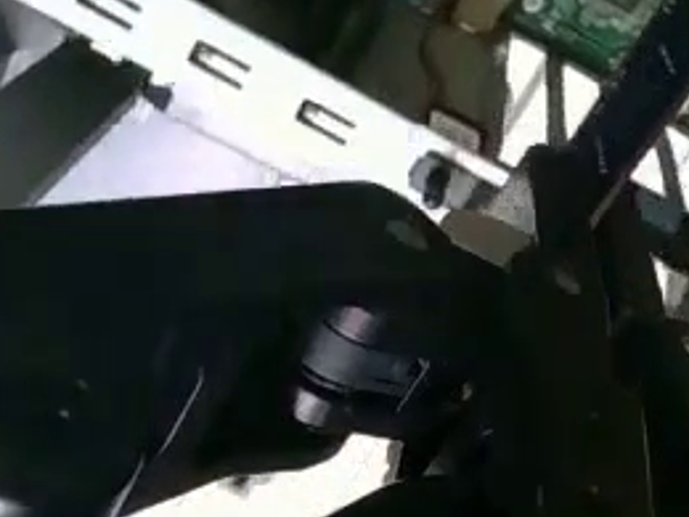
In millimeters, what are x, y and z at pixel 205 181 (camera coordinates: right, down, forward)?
(-50, -28, 402)

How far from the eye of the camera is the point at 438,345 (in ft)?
0.355

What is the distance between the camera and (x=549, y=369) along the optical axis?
94 mm

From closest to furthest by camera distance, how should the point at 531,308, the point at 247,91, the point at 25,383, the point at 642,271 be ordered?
the point at 25,383, the point at 531,308, the point at 642,271, the point at 247,91

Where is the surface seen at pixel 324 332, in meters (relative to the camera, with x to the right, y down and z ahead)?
(-0.002, 0.007, 0.104)

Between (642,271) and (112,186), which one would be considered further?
(112,186)

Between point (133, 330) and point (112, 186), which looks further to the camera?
point (112, 186)

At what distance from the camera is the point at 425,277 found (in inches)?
4.21

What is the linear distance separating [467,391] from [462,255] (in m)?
0.015

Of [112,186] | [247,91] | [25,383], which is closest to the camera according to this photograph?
[25,383]

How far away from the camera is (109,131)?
0.397m

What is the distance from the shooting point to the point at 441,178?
0.206 metres

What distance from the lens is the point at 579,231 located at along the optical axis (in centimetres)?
13.1

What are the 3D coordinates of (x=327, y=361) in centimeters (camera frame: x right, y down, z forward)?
(-0.1, 1.0, 10.5)

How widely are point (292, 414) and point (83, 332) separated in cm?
2.8

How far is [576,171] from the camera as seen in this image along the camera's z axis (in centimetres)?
14.8

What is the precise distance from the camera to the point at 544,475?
7.9cm

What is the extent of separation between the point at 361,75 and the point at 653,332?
0.115 metres

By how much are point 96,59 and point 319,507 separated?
0.220 m

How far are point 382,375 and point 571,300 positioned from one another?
0.82 inches

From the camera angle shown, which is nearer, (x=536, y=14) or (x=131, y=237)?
(x=131, y=237)

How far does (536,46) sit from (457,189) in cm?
15.6

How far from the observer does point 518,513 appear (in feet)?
0.248
